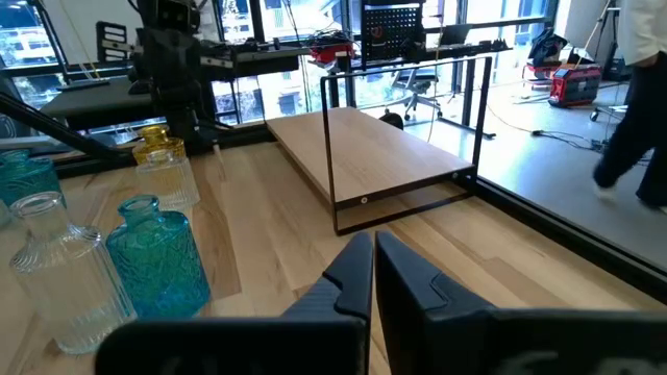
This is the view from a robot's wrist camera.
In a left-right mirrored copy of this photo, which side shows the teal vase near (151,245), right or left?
right
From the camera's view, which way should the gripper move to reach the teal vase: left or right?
left
